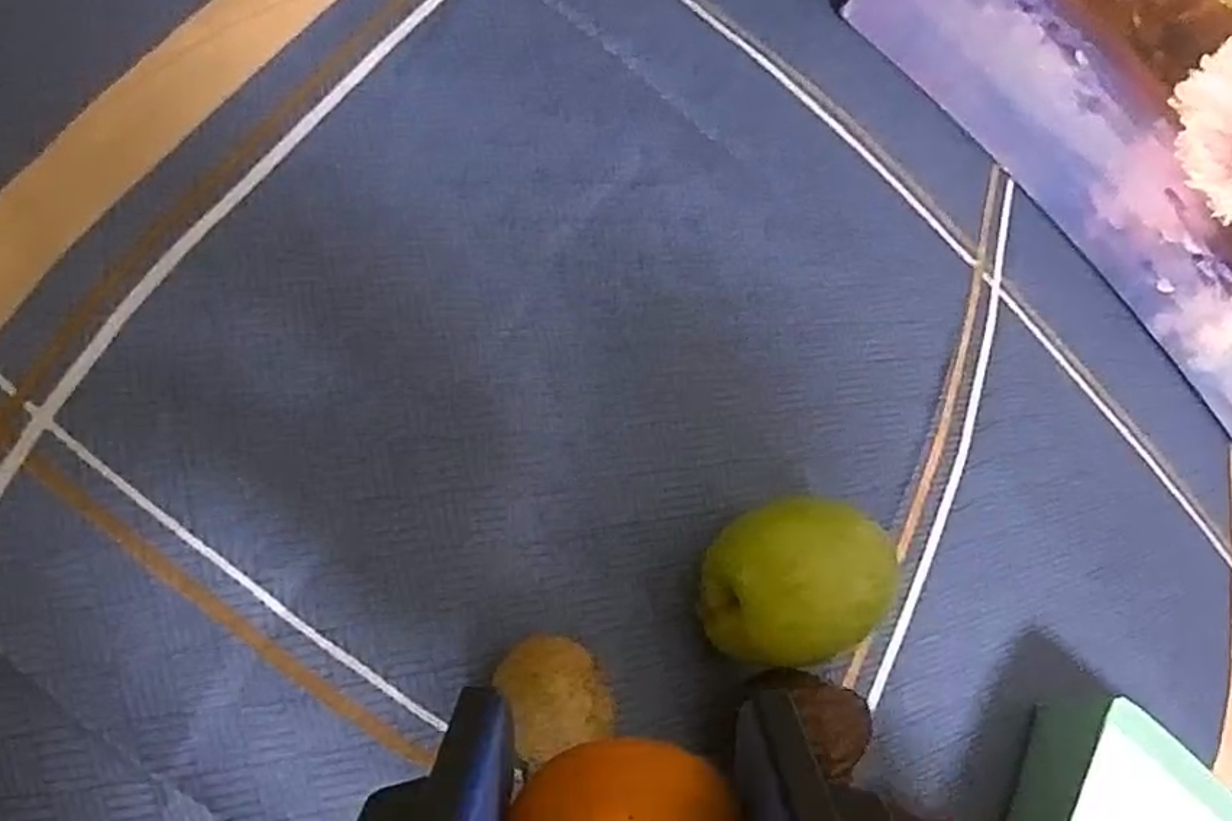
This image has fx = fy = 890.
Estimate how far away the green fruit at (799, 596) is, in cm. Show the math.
Physical span: about 3.7 cm
Endpoints: (799, 497), (799, 666)
Span in pixels = 666 - 497 = 169 px
Depth = focal length * physical span / span in pixels = 890 * 3.7 / 169 = 19.5 cm
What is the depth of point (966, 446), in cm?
26.4
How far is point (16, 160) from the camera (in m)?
0.155
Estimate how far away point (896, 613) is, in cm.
23.5
